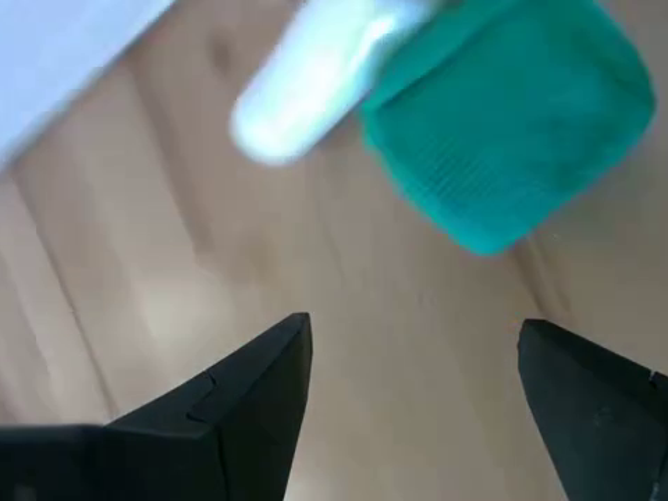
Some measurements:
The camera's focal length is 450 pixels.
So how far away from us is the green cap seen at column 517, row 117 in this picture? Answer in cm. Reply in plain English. The green cap seen at column 517, row 117 is at a depth of 8.7 cm.
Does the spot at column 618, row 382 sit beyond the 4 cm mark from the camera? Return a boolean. True
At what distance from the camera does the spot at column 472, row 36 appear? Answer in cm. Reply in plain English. Measured from the camera, the spot at column 472, row 36 is 8.8 cm away.
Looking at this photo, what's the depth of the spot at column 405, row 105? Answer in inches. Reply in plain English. Measured from the camera, the spot at column 405, row 105 is 3.8 in away.
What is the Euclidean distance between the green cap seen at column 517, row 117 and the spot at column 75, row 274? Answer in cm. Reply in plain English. The Euclidean distance from the green cap seen at column 517, row 117 to the spot at column 75, row 274 measures 22.5 cm.
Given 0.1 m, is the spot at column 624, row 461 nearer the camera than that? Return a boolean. True
